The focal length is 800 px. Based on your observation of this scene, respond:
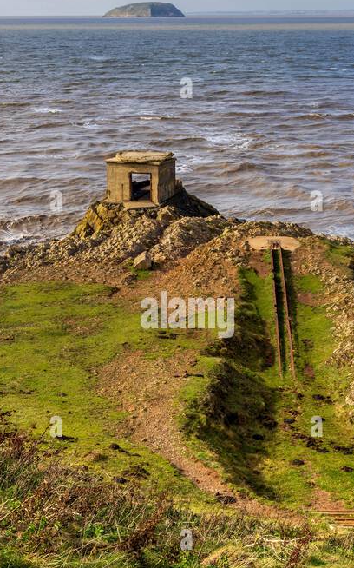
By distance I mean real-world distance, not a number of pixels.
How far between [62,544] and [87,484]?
8.68 feet

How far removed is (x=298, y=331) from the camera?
73.9 ft

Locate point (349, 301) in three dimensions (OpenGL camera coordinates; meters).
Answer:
(4.99, -0.52, -23.07)

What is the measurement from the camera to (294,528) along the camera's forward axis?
42.4 ft

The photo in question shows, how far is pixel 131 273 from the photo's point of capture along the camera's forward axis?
2751 centimetres

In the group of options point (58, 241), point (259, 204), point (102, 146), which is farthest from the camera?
point (102, 146)

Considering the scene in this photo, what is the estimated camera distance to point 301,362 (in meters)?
21.3

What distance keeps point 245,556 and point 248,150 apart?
61.1 meters

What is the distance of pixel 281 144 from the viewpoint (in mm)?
73223

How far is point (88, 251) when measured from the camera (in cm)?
3028

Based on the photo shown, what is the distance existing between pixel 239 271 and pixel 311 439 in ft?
28.1

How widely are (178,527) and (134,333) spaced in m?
11.3

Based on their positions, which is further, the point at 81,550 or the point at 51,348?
the point at 51,348

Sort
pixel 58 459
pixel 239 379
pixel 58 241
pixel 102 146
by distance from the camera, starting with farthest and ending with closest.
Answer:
pixel 102 146 → pixel 58 241 → pixel 239 379 → pixel 58 459

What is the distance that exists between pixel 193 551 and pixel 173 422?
6513mm

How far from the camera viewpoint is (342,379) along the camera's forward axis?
20.2 meters

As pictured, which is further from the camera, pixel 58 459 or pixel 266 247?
pixel 266 247

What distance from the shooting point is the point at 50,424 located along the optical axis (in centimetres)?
1701

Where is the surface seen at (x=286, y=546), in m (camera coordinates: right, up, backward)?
(1.65, -3.93, -11.64)

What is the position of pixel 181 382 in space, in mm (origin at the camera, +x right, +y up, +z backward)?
(117, -2396, -19269)

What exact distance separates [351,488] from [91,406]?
6252 millimetres

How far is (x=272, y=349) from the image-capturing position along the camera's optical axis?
72.2 feet

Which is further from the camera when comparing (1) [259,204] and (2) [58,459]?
(1) [259,204]
